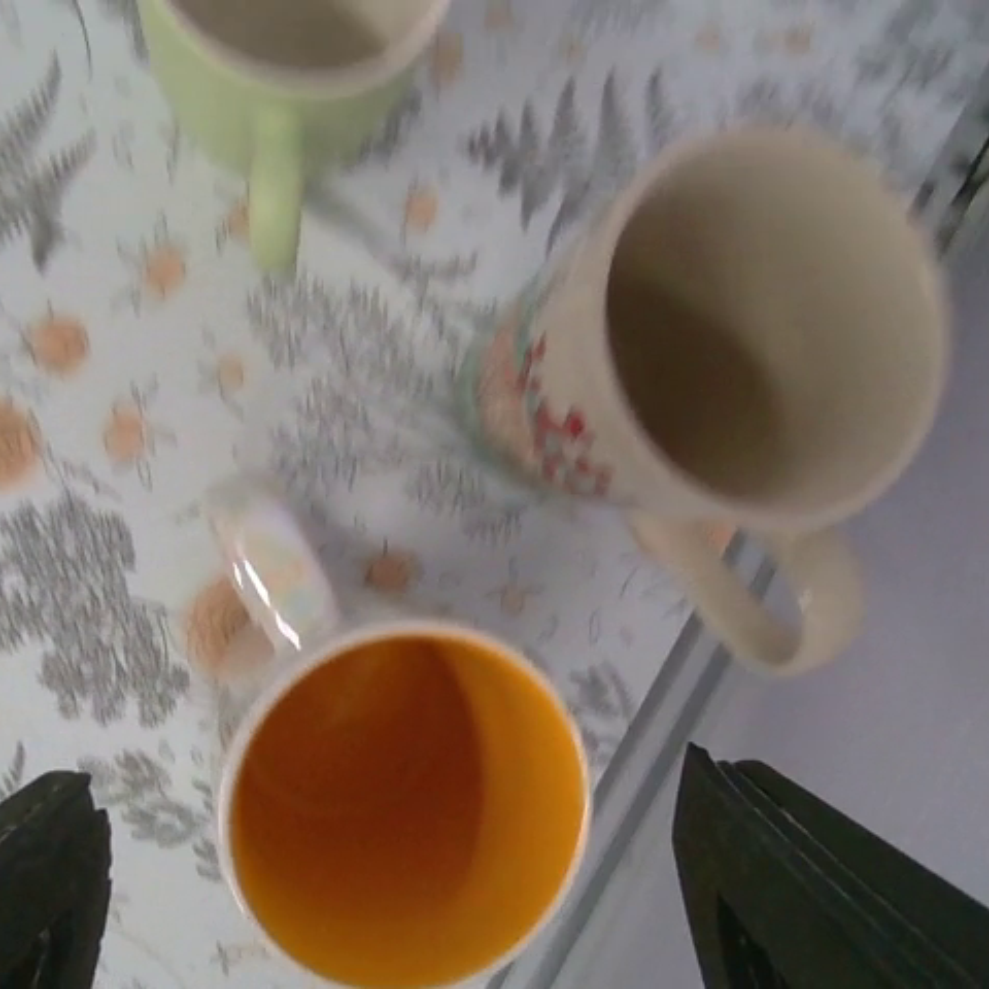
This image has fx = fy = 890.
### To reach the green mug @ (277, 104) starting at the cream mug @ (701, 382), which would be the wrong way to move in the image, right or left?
Right

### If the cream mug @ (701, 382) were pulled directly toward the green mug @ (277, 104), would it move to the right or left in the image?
Left

